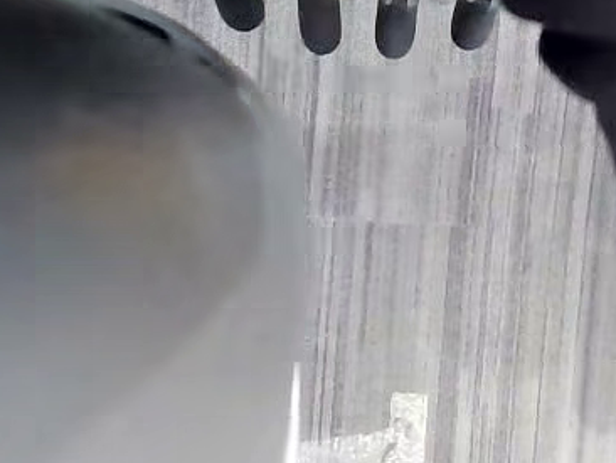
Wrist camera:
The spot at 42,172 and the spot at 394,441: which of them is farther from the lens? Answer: The spot at 394,441
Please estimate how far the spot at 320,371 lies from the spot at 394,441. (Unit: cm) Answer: 14.5cm
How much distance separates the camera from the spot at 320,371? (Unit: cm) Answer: 66.0cm
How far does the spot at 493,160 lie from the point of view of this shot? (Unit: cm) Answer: 68.4cm
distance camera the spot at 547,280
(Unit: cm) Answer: 72.4cm
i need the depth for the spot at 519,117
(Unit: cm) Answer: 69.4cm
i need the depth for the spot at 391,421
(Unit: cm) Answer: 68.8cm
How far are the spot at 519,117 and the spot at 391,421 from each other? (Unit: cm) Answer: 44.7cm
